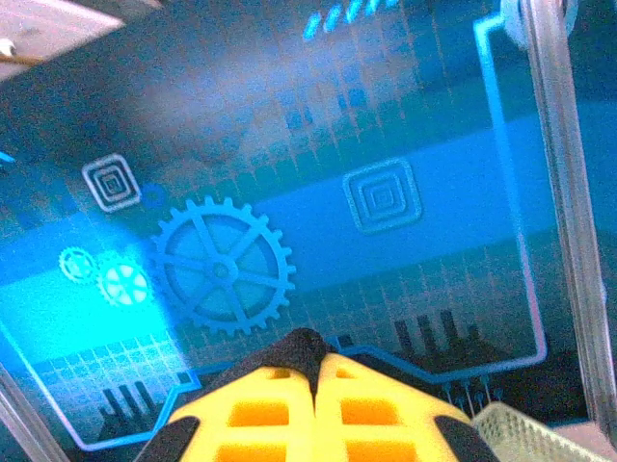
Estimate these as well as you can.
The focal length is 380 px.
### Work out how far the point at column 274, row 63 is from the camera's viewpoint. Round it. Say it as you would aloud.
Fifty-eight centimetres

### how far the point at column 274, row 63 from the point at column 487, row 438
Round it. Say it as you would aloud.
Seventy-seven centimetres

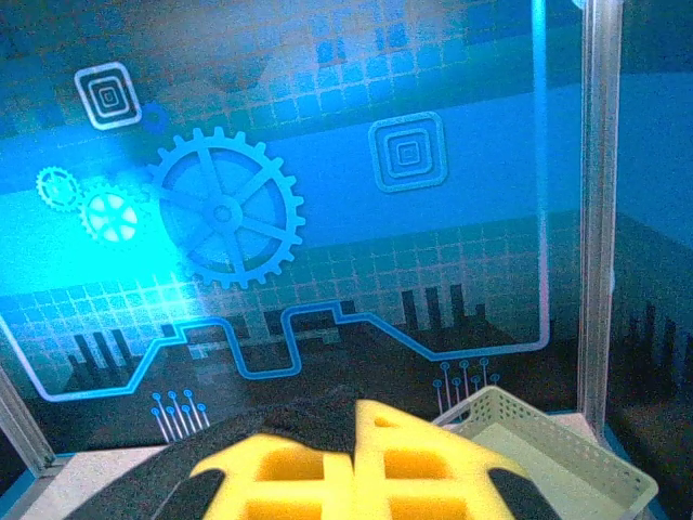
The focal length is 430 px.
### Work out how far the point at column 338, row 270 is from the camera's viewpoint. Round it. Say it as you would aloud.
Seventy-five centimetres

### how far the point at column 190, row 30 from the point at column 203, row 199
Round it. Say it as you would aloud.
Twenty-six centimetres

